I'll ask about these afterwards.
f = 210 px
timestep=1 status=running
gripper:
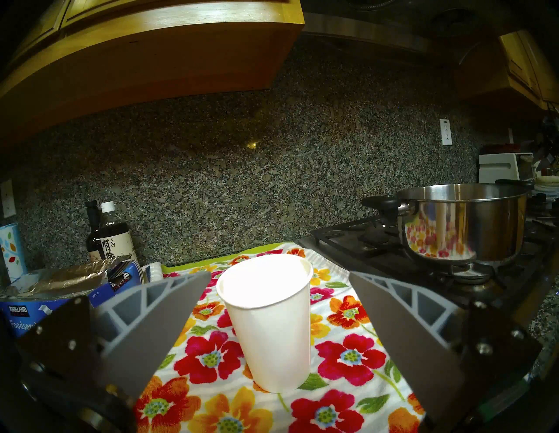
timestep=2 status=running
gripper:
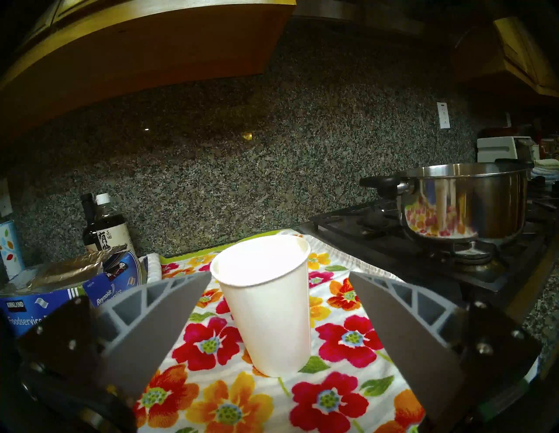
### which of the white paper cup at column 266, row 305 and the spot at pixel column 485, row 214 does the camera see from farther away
The farther one is the spot at pixel column 485, row 214.

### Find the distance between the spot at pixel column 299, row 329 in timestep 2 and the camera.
16.4 centimetres.

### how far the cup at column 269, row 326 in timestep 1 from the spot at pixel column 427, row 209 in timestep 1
Best guess: 24.0 centimetres.

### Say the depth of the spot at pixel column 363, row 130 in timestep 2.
68.2 centimetres, roughly.

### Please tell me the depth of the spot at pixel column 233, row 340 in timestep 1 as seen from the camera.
It's about 25.4 centimetres away.

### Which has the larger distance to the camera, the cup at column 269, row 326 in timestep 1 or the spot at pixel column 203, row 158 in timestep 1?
The spot at pixel column 203, row 158 in timestep 1, by depth.

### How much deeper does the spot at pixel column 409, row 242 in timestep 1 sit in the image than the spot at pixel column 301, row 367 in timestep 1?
My estimate is 11.9 centimetres.

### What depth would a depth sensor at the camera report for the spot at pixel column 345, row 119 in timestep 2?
The camera is 65.7 centimetres from the spot at pixel column 345, row 119 in timestep 2.

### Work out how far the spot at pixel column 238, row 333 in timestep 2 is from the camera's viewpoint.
Roughly 23.7 centimetres from the viewpoint.

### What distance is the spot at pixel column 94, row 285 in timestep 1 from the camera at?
Looks like 27.5 centimetres.

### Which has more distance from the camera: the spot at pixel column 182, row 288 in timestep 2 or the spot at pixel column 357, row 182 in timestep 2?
Probably the spot at pixel column 357, row 182 in timestep 2.

